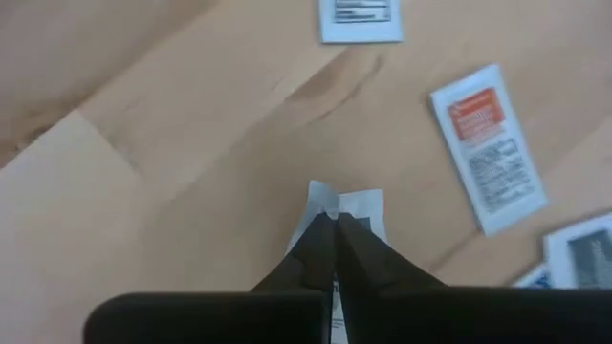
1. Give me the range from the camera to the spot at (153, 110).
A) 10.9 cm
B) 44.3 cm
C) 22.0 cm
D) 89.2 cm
A
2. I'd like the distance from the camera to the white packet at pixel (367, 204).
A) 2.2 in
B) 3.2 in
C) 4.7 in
C
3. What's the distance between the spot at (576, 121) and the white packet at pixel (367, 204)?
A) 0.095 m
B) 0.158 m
A
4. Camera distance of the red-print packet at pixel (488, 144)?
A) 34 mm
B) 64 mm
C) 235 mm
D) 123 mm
D
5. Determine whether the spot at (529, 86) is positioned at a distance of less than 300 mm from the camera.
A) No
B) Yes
B
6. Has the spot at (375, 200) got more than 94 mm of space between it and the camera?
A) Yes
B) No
A
